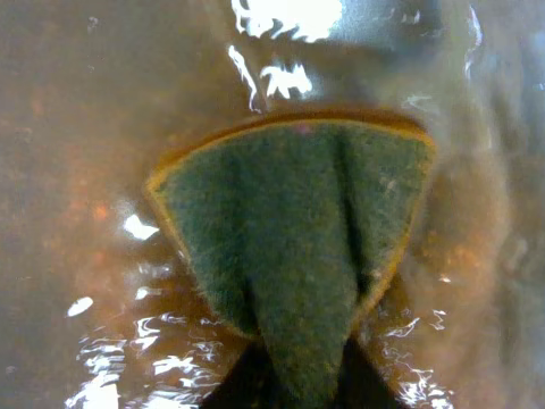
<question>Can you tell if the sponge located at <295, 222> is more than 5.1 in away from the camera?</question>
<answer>no</answer>
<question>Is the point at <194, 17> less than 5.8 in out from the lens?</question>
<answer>yes</answer>
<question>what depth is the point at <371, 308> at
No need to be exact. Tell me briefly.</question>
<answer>Looks like 3 in.</answer>
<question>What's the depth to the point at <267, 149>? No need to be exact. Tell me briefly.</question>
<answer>Close to 3 in.</answer>
